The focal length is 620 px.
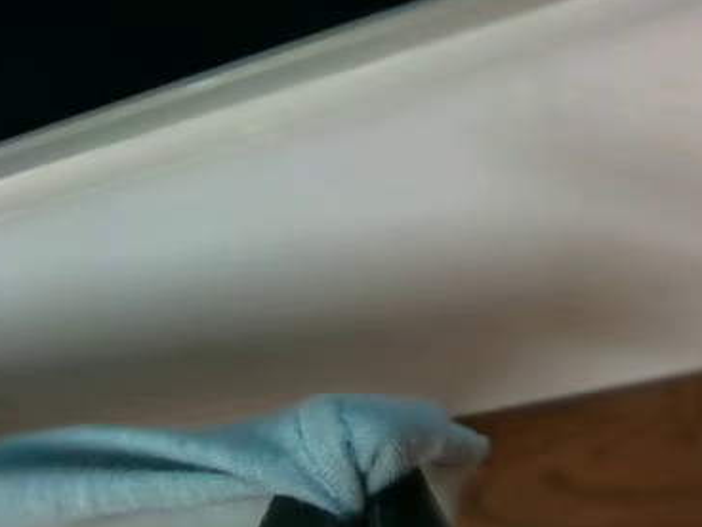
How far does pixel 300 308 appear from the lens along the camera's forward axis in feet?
1.557

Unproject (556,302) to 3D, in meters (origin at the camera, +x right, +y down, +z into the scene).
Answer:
(0.159, 0.030, 0.480)

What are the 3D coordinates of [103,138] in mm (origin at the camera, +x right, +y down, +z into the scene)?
(-156, -79, 388)

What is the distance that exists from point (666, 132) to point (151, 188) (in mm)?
322

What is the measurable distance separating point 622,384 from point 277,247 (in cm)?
34.6

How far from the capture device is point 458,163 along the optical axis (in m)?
0.387

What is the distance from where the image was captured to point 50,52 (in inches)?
19.35

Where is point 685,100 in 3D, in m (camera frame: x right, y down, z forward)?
(0.197, -0.096, 0.361)

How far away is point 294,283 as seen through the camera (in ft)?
1.491

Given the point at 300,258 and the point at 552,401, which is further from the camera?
the point at 552,401

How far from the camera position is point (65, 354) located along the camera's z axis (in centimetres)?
50.5

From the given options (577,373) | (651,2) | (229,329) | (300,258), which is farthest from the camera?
(577,373)

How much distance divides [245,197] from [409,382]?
23.9cm

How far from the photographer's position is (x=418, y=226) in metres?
0.422

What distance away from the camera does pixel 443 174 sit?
392 millimetres

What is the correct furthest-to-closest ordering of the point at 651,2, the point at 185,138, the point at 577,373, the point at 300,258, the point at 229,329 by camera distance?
1. the point at 577,373
2. the point at 229,329
3. the point at 300,258
4. the point at 185,138
5. the point at 651,2

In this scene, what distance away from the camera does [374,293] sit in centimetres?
46.6

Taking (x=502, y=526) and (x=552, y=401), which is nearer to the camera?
(x=502, y=526)

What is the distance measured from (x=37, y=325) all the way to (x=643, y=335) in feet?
1.598

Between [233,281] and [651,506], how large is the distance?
0.372 m

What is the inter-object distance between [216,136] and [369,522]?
1.095 feet

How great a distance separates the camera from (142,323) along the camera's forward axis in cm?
48.1
